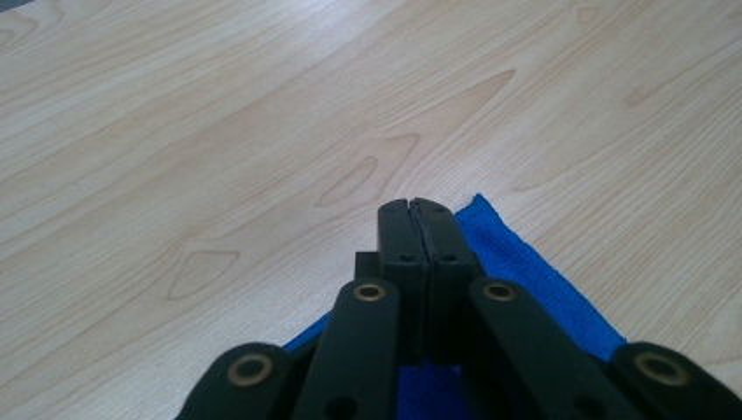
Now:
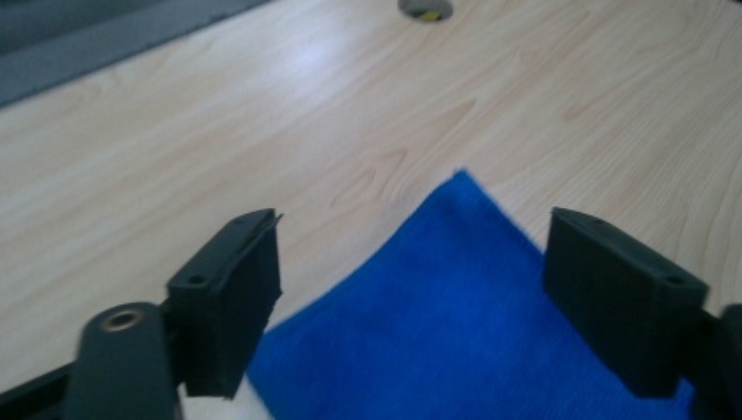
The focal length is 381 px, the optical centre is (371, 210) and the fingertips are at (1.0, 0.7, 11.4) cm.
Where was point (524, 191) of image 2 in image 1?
[565, 201]
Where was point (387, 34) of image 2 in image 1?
out of view
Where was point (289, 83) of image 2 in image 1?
[279, 31]
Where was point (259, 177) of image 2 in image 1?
[231, 159]
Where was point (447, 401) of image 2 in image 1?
out of view
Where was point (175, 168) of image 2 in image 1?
[125, 141]
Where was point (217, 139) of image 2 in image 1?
[182, 103]
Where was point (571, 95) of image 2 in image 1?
[638, 71]
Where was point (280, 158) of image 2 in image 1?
[259, 134]
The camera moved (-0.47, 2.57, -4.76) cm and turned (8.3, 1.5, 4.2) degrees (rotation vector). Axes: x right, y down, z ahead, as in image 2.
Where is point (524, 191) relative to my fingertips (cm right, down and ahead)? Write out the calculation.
Same point in image 1: (565, 201)
Lens distortion: small
Without the rotation = (565, 201) rotated by (-8.3, -1.5, -4.2) degrees = (554, 242)
Shift in y = 242 − 191 = 51 px
Pixels from centre = 242 − 210 = 32 px
Depth = (focal length × move down − pixels from centre × move ahead) / shift = (381 × 2.57 − 32 × (-4.76)) / 51 = (979.17 − (-152.32)) / 51 = 1131.49 / 51 = 22.2 cm
Right of the camera = (x − centre x) × depth / focal length = (524 − 371) × 22.2 / 381 = 8.9 cm
Down from the camera = (y − centre y) × depth / focal length = (191 − 210) × 22.2 / 381 = -1.1 cm
Offset = (right, down, depth) − fingertips = (8.9, -1.1, 22.2) − (1.0, 0.7, 11.4) = (7.9, -1.8, 10.8) cm
Between the fingers? no
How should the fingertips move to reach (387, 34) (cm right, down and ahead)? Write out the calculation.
Same point in image 1: out of view, so can't triangulate
Depth by eye ≈ 30.2 cm
Right of the camera = (x − centre x) × depth / focal length = (387 − 371) × 30.2 / 381 = 1.3 cm
Down from the camera = (y − centre y) × depth / focal length = (34 − 210) × 30.2 / 381 = -14.0 cm
Offset = (right, down, depth) − fingertips = (1.3, -14.0, 30.2) − (1.0, 0.7, 11.4) = (0.3, -14.7, 18.8) cm
Between the fingers? no
